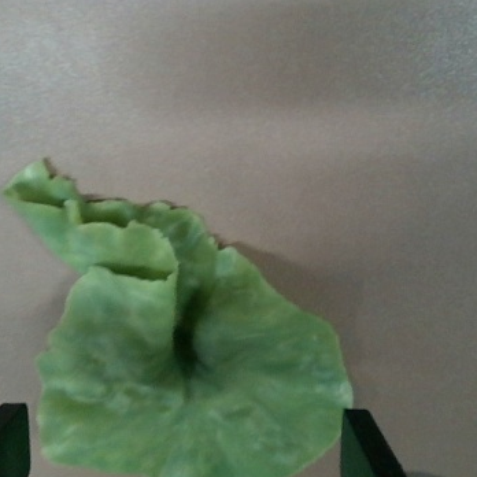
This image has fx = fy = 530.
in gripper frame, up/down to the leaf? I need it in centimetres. up 1.1
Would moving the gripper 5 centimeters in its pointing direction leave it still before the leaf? No
